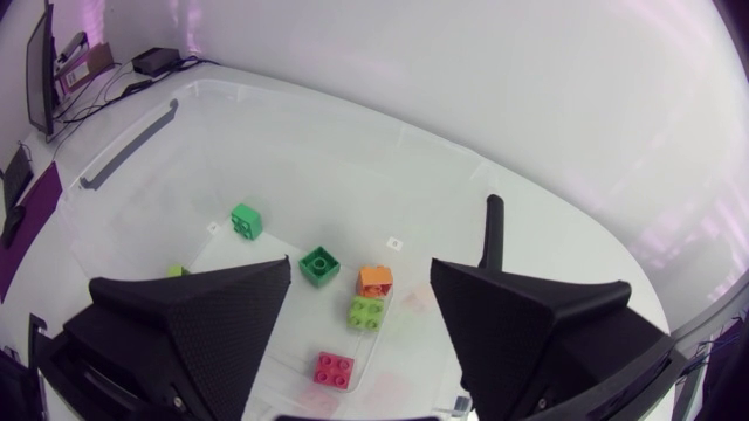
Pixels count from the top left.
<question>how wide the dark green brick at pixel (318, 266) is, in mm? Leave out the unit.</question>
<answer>36</answer>
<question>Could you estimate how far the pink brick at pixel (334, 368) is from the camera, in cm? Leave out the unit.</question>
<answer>20.0</answer>
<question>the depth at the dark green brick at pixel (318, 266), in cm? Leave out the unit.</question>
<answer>27.6</answer>
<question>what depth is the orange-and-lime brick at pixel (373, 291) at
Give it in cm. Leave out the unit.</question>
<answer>25.8</answer>
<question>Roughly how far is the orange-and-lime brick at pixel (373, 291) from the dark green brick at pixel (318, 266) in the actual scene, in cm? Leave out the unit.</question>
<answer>6.5</answer>
